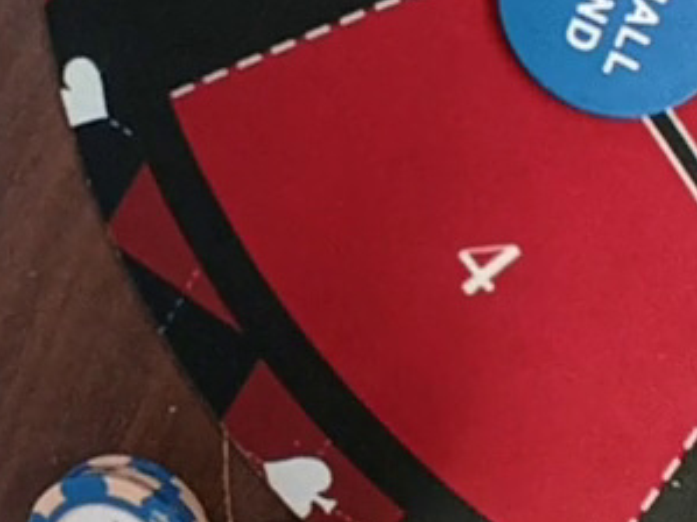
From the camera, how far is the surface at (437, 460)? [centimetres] 15.5 centimetres
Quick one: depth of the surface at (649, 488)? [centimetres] 15.0 centimetres
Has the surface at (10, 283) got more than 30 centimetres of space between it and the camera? No
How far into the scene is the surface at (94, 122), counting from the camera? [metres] 0.160 metres
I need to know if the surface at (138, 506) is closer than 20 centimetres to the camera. Yes
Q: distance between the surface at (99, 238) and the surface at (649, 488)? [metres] 0.128 metres
